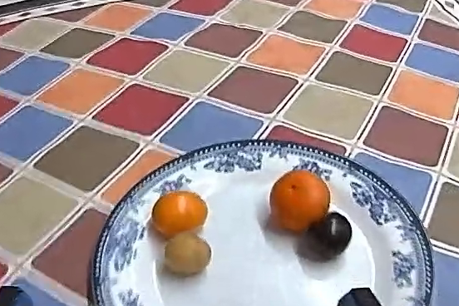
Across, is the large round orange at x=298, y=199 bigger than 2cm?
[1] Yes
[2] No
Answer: [1]
